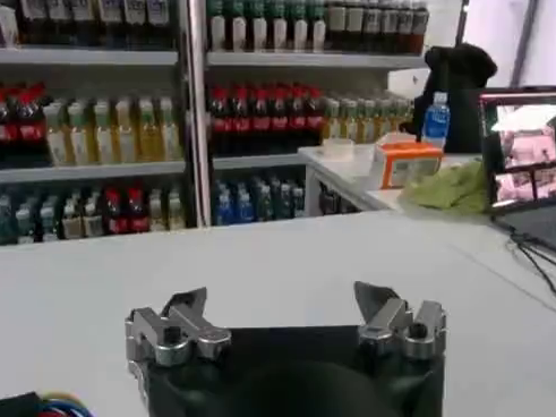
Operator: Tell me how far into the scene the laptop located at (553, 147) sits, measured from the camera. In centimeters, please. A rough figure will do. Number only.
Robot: 76
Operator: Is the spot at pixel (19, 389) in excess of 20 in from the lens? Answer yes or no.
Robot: No
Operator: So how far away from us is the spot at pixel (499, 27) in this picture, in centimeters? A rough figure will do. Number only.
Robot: 224
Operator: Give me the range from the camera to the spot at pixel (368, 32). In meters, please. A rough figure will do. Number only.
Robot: 1.41
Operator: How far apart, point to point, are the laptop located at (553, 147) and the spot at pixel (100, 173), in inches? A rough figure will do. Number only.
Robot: 49
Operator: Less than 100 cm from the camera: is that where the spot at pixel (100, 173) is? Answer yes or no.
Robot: No
